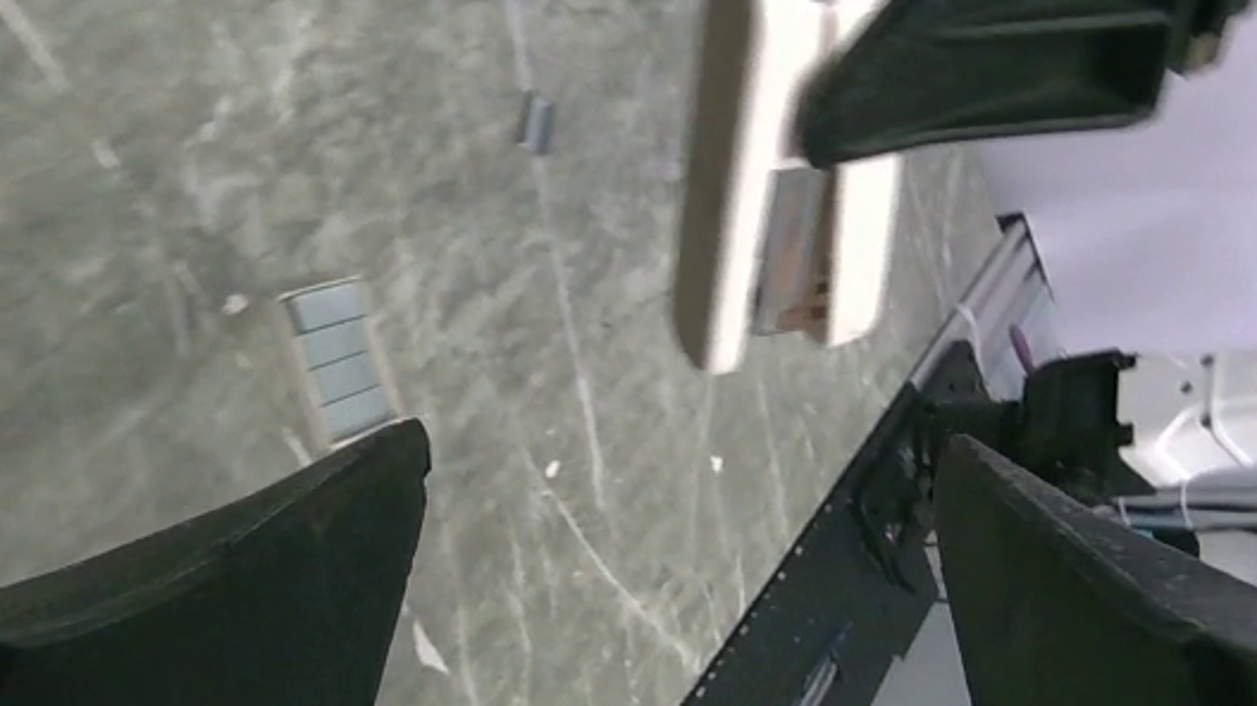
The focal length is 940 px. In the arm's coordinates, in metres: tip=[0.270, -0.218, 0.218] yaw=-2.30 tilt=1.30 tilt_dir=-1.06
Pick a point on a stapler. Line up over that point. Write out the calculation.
Stapler: pixel (762, 168)
Going straight down, the gripper lands at: (181, 507)
Gap right in the picture ≈ 0.033 m
Gap up in the picture ≈ 0.064 m
Picture right, in the arm's axes = (cos(yaw), sin(yaw)) = (cos(-2.30), sin(-2.30)) = (-0.666, -0.746)
Picture up, in the arm's axes = (-sin(yaw), cos(yaw)) = (0.746, -0.666)
Move = gap right × picture right + gap up × picture up = 0.033 × (-0.666, -0.746) + 0.064 × (0.746, -0.666) = (0.026, -0.067) m
Target = tip + move = (0.270, -0.218) + (0.026, -0.067) = (0.296, -0.285) m
Distance to move = √(0.026² + (-0.067)²) = 0.072 m
Lined up before moving (within 0.02 m)? 0.072 ≥ 0.02, so no
